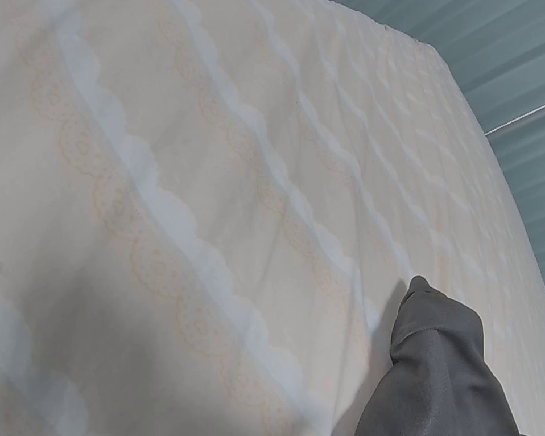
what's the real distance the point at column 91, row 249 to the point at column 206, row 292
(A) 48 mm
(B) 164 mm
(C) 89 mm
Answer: (A)
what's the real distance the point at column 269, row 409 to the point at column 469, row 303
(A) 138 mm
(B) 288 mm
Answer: (B)
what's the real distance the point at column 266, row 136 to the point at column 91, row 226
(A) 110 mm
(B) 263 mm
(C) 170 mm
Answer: (A)
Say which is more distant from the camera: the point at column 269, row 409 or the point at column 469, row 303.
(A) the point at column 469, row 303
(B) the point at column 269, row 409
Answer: (A)
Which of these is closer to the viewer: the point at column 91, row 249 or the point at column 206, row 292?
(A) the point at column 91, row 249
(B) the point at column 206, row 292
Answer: (A)
